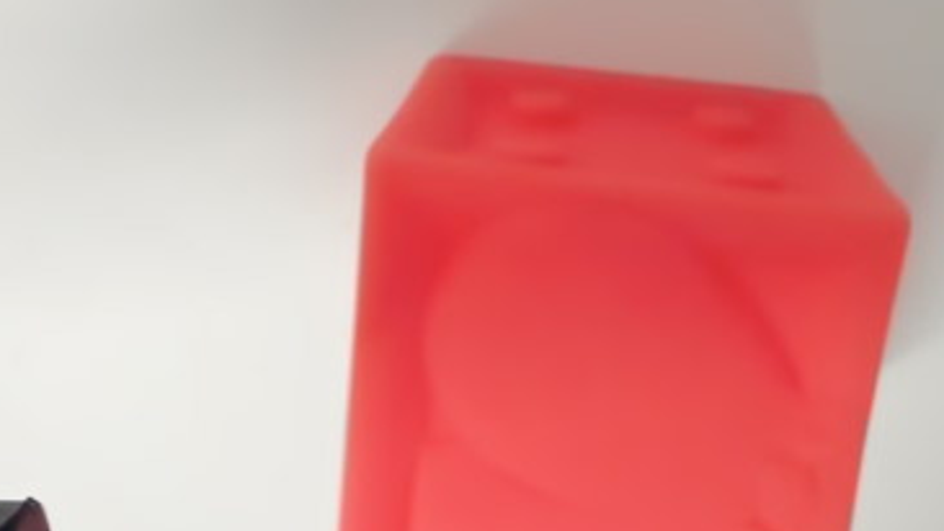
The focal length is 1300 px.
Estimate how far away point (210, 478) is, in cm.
19.5
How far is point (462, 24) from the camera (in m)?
0.173
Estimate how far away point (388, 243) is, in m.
0.128
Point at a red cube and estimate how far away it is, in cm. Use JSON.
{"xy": [633, 277], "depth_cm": 13.0}
